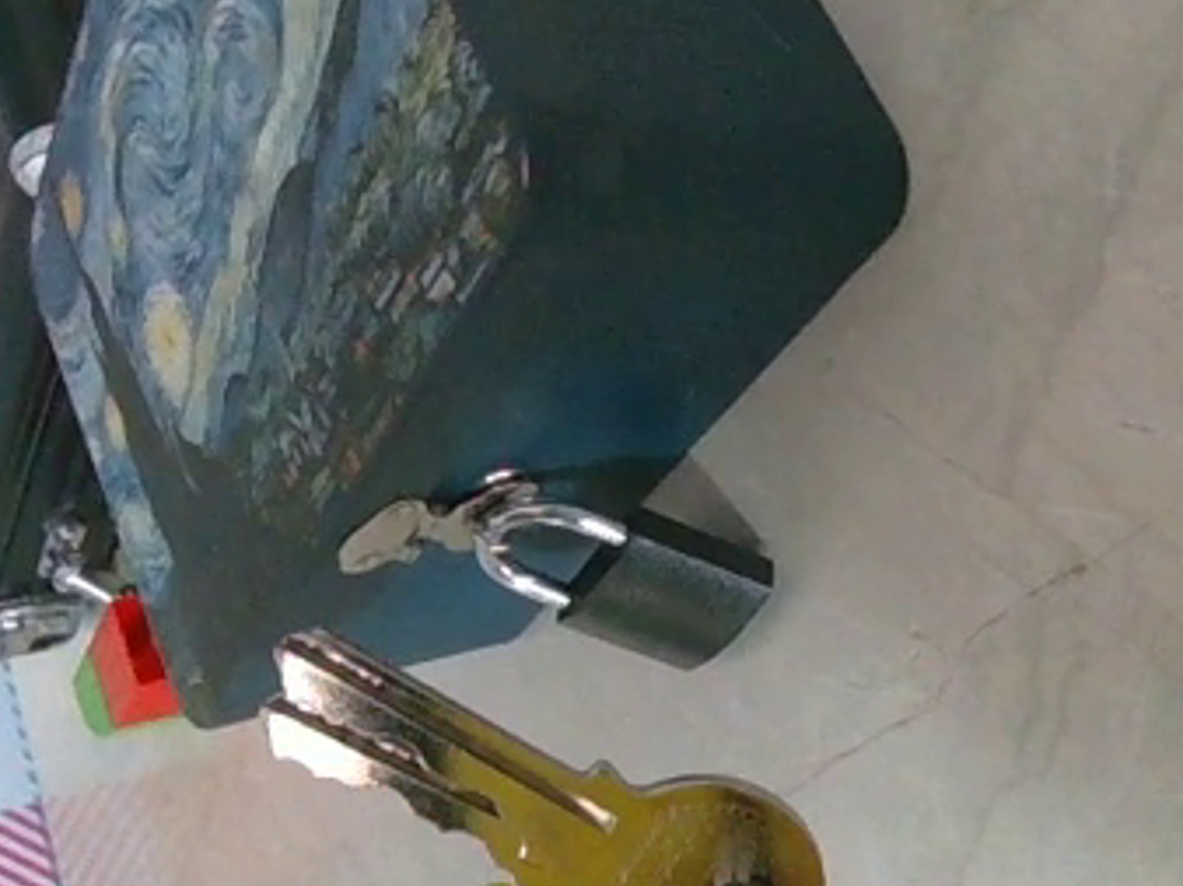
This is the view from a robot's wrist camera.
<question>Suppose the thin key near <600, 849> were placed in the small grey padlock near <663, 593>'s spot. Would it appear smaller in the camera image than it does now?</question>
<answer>yes</answer>
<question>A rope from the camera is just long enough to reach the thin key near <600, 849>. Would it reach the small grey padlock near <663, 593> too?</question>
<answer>no</answer>
